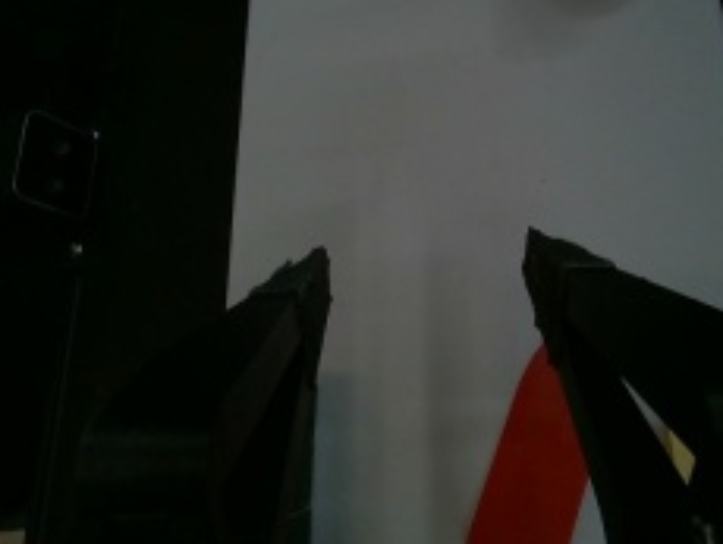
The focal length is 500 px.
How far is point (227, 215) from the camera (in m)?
0.31
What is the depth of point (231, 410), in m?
0.08
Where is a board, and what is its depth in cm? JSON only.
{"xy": [473, 121], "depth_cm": 28.8}
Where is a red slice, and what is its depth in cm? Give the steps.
Pixel: (532, 504)
Opposite edges: (490, 469), (583, 496)
Apparent span = sqrt((583 - 490)^2 + (496 - 469)^2) = 97 px
Actual span ≈ 4.3 cm
Depth = focal length * actual span / apparent span = 500 * 4.3 / 97 = 22.2 cm
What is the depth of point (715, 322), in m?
0.09
